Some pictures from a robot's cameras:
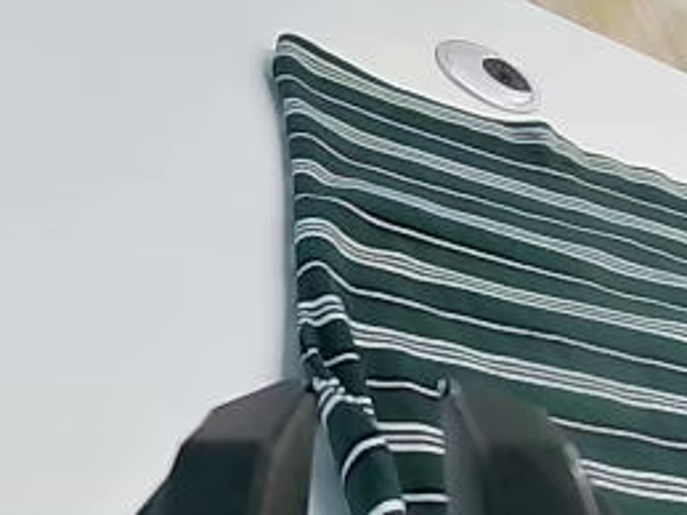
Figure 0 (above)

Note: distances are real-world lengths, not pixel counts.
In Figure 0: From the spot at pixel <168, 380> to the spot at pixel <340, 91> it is 17.1 cm.
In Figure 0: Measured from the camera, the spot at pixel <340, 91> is 34.0 cm away.
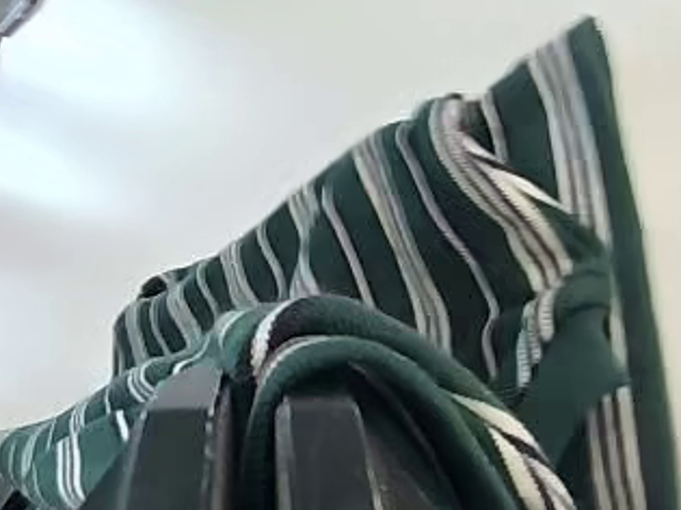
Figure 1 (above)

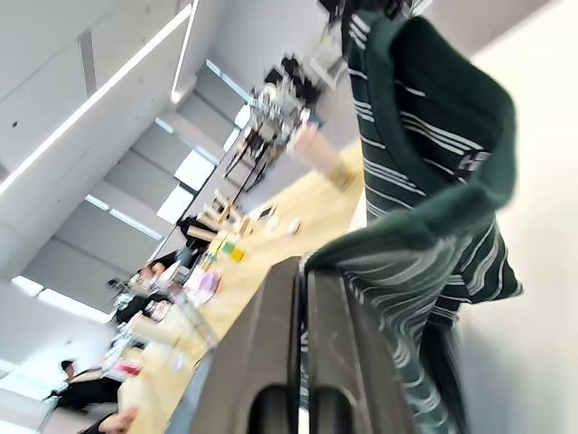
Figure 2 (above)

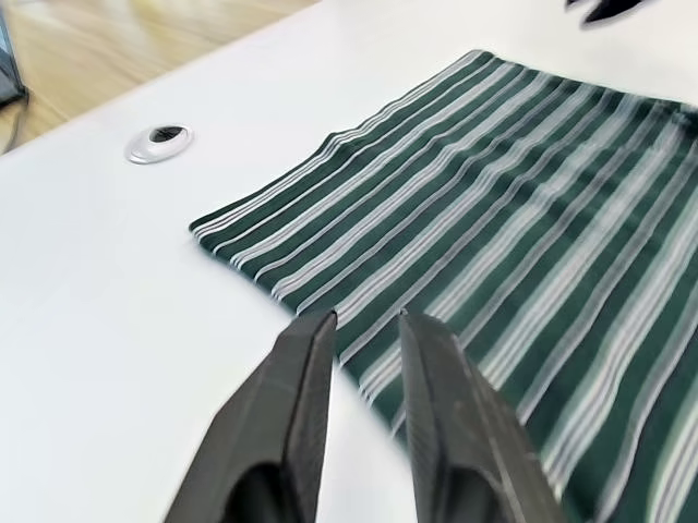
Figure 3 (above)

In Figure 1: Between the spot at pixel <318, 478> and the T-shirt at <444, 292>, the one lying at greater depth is the T-shirt at <444, 292>.
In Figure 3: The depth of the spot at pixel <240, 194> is 25.9 cm.
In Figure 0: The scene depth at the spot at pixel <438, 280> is 27.5 cm.
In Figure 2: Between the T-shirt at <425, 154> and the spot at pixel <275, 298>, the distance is 8.9 cm.
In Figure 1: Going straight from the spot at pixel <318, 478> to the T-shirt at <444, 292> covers 12.2 cm.
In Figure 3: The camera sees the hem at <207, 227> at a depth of 23.7 cm.
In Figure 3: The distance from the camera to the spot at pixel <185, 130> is 31.7 cm.
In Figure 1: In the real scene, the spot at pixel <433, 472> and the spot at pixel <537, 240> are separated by 10.1 cm, point to point.
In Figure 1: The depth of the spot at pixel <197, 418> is 7.2 cm.
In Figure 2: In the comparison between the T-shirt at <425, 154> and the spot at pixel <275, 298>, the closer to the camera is the spot at pixel <275, 298>.
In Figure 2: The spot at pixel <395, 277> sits 9.5 cm from the camera.
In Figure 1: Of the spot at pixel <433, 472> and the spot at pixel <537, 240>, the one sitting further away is the spot at pixel <537, 240>.
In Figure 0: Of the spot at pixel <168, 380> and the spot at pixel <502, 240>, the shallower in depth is the spot at pixel <168, 380>.
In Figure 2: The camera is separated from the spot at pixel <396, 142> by 11.4 cm.
